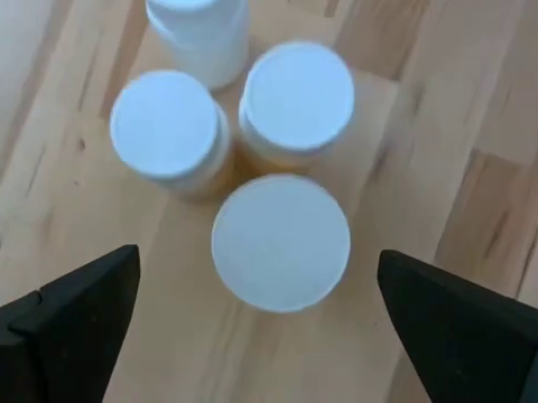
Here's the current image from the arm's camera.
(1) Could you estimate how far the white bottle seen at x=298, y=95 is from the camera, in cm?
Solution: 11.6 centimeters
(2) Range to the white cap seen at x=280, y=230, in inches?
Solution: 4.6 inches
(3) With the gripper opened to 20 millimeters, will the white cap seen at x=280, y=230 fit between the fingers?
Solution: No
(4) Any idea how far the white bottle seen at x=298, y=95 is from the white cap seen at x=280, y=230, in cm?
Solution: 4.3 centimeters
